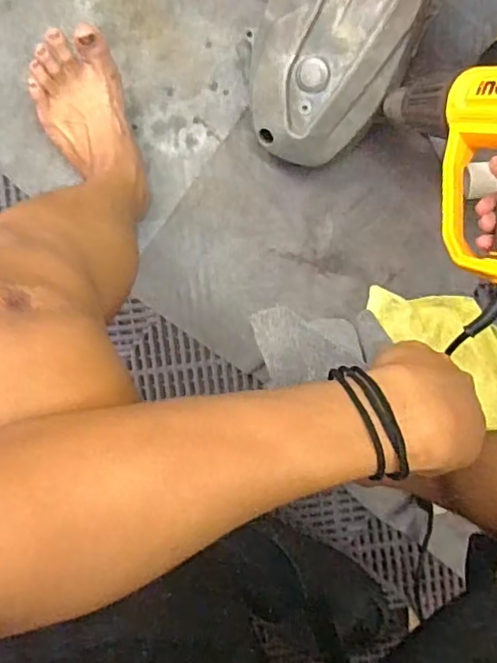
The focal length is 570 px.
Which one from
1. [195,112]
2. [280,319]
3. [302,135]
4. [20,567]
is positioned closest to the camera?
[20,567]

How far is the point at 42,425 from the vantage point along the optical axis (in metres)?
0.244

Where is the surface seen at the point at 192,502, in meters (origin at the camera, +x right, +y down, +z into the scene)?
(-0.023, 0.070, 0.246)

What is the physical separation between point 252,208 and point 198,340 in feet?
0.613

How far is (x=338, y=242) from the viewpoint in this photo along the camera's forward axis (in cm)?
74.6

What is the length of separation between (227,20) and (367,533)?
0.708 metres

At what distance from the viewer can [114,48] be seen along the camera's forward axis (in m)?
0.682

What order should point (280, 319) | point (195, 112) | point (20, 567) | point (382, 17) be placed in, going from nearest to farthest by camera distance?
point (20, 567), point (280, 319), point (382, 17), point (195, 112)

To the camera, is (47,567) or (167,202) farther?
(167,202)

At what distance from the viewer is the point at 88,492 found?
0.223 meters

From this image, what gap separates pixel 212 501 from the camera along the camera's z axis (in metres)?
0.252

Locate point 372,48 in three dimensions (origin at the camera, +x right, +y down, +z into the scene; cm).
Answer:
(13.0, -29.7, 57.3)

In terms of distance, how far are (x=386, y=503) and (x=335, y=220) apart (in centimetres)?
38.9

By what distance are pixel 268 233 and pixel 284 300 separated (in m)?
0.090

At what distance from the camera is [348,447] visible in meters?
0.280

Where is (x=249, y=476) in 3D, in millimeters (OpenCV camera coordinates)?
(0, 62, 259)

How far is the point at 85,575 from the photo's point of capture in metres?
0.228

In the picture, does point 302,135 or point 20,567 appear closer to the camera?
point 20,567

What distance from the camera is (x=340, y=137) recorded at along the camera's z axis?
2.088 feet

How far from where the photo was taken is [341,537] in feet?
2.681

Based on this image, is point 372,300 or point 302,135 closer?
point 302,135

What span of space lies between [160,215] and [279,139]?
0.184 meters

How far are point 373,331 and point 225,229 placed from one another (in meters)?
0.236
